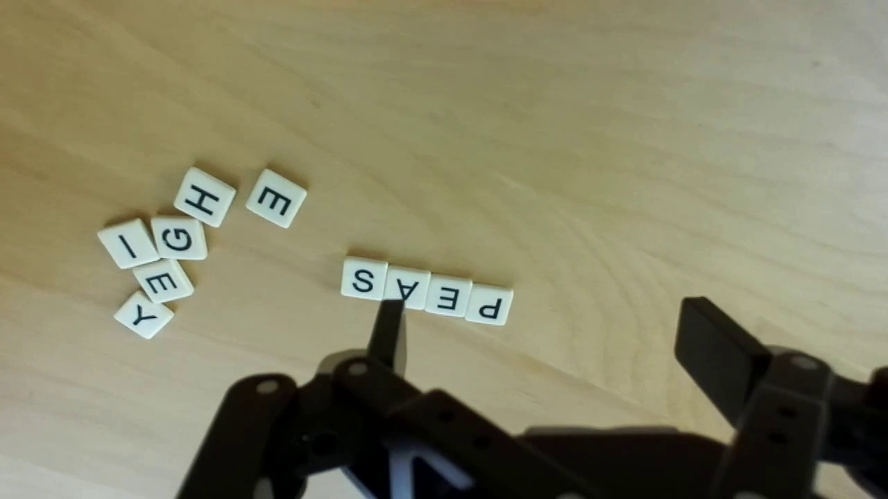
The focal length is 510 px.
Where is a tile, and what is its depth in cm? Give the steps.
Pixel: (125, 238)
Endpoints: (119, 224), (137, 265)
Size in the image = sqrt((137 - 119)**2 + (265 - 224)**2) = 45 px
Actual size ~ 1.8 cm
Distance from the camera = focal length * actual size / size in the image = 510 * 1.8 / 45 = 20.4 cm
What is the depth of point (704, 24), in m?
0.17
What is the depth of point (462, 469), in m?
0.08
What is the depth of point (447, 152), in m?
0.20
